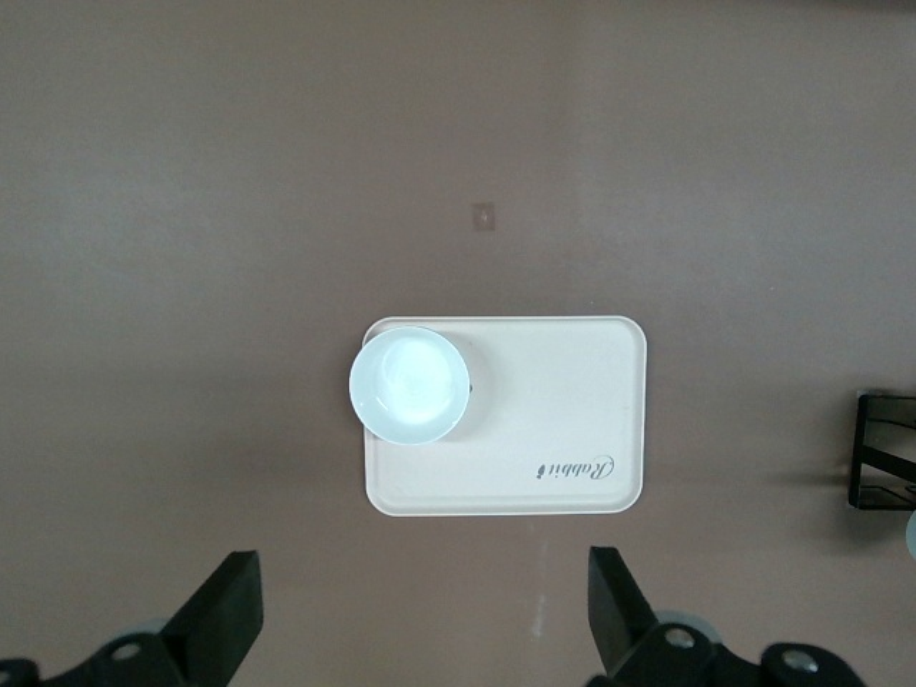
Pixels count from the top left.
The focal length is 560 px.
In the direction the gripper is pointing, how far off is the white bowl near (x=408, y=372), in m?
roughly 0.423 metres

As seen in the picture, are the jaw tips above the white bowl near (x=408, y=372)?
no

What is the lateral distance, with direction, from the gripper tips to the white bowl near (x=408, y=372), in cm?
left 4.7 centimetres

